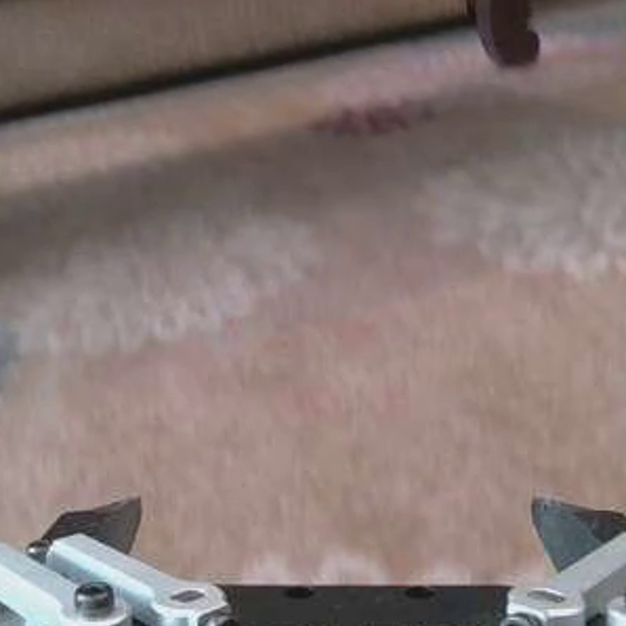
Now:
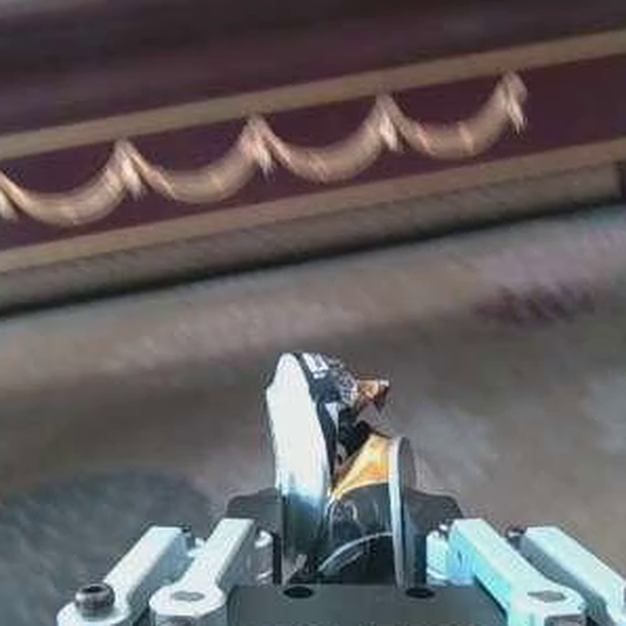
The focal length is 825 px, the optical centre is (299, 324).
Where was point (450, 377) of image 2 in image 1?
[277, 188]
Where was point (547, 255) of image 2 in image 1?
[390, 74]
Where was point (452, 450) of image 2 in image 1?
[272, 256]
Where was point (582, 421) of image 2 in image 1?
[415, 218]
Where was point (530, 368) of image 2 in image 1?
[364, 175]
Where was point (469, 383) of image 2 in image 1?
[297, 193]
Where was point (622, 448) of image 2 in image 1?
[455, 240]
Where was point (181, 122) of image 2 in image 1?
out of view
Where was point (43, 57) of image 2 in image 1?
out of view
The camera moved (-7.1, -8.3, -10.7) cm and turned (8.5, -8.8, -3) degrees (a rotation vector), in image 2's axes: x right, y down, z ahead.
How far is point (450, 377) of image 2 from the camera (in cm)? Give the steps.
In image 1: (277, 188)
Lens distortion: small
Without the rotation = (277, 188) rotated by (-8.5, 8.8, 3) degrees = (408, 314)
Disparity in y = 314 - 377 = -63 px
Pixels from centre = 314 - 324 = -10 px
Depth = (focal length * move down - pixels from centre * move ahead) / disparity = (825 * (-8.3) - (-10) * (-10.7)) / (-63) = (-6847.5 - 107) / (-63) = -6954.5 / (-63) = 110.4 cm
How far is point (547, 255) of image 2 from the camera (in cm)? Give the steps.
In image 1: (390, 74)
Lens distortion: small
Without the rotation = (390, 74) rotated by (-8.5, 8.8, 3) degrees = (526, 206)
Disparity in y = 206 - 255 = -49 px
Pixels from centre = 206 - 324 = -118 px
Depth = (focal length * move down - pixels from centre * move ahead) / disparity = (825 * (-8.3) - (-118) * (-10.7)) / (-49) = (-6847.5 - 1262.6) / (-49) = -8110.1 / (-49) = 165.5 cm
